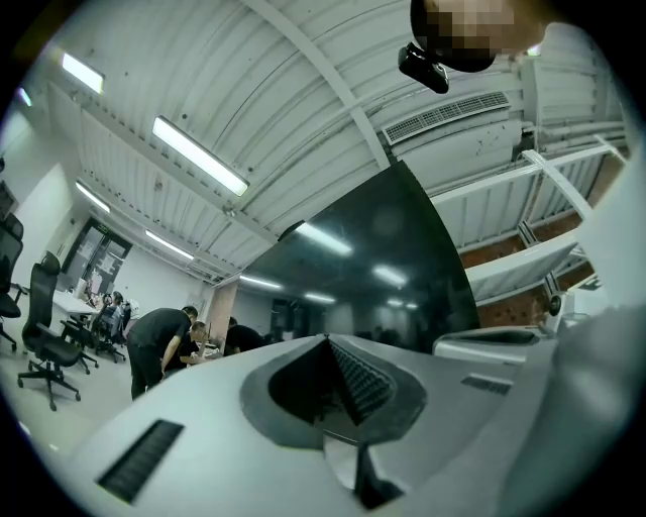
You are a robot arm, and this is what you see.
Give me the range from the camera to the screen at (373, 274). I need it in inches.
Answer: 13.2 inches.
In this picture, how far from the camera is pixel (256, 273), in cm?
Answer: 83.8 centimeters.
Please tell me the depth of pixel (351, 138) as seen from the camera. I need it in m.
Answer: 1.243 meters.
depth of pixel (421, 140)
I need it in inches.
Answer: 37.3 inches.
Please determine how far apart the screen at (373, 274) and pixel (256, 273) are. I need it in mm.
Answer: 710 millimeters.
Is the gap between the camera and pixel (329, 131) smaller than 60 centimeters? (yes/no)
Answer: No.
